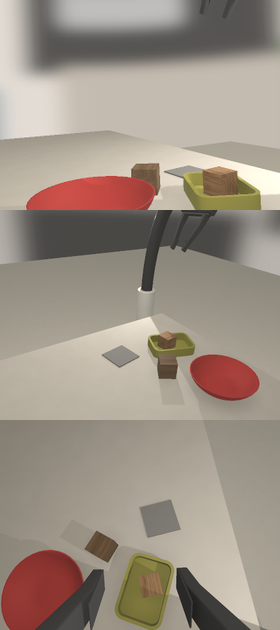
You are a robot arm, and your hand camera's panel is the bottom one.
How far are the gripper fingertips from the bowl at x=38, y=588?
It's 429 millimeters.
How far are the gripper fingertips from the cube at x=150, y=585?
It's 287 millimeters.
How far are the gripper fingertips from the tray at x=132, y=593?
It's 335 millimeters.
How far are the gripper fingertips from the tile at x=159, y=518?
It's 369 millimeters.
